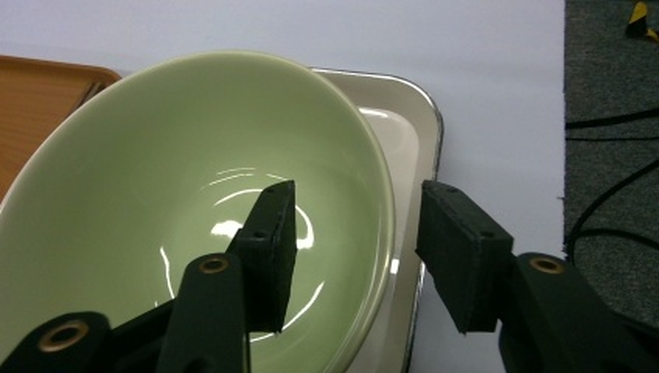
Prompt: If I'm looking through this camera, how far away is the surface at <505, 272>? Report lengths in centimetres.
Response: 7 centimetres, roughly.

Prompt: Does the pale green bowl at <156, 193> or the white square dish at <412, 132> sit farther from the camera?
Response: The white square dish is farther.

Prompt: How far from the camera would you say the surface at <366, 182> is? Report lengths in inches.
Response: The depth is 4 inches.

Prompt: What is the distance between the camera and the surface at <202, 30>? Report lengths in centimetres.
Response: 22 centimetres.

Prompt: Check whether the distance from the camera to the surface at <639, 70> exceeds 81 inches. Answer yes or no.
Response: no

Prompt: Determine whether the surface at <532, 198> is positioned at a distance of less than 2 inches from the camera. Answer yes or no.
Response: no

